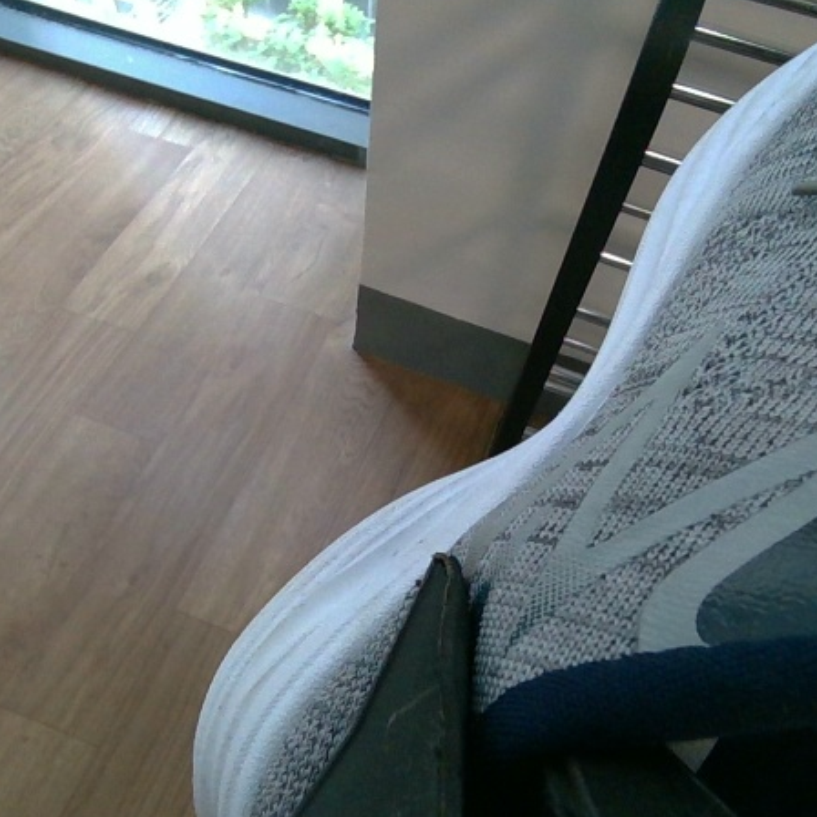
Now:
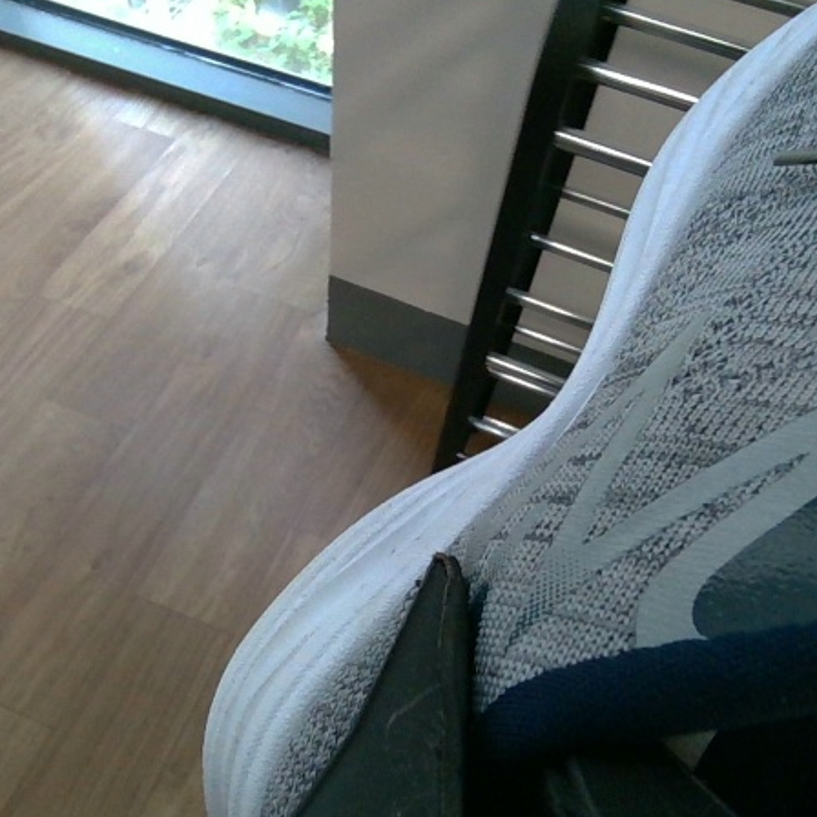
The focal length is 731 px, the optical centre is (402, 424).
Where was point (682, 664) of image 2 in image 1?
on the gripper
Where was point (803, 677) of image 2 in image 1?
on the gripper
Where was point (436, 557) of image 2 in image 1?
on the gripper
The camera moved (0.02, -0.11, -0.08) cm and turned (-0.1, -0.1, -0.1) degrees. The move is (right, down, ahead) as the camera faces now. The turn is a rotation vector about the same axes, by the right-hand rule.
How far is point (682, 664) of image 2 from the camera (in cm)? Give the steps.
Match in image 1: it moves with the camera, so can't triangulate
Depth by eye ≈ 6.2 cm
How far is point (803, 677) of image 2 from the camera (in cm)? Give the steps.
Match in image 1: it moves with the camera, so can't triangulate
Depth by eye ≈ 6.0 cm
